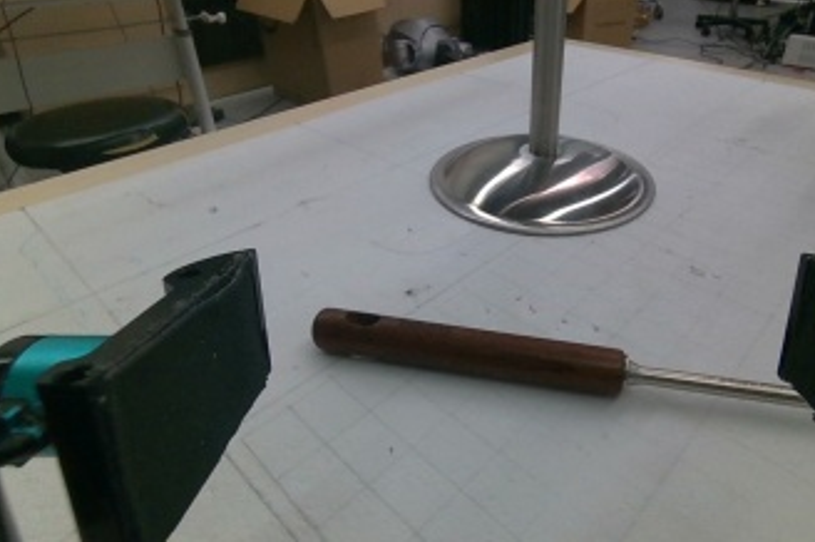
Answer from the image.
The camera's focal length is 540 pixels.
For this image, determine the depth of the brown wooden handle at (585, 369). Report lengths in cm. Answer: 20.3 cm.
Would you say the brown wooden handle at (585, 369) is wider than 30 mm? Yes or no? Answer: No.
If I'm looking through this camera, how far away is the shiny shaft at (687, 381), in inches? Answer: 8.1 in.
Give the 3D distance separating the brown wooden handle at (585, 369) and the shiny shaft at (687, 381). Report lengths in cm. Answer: 4.0 cm.
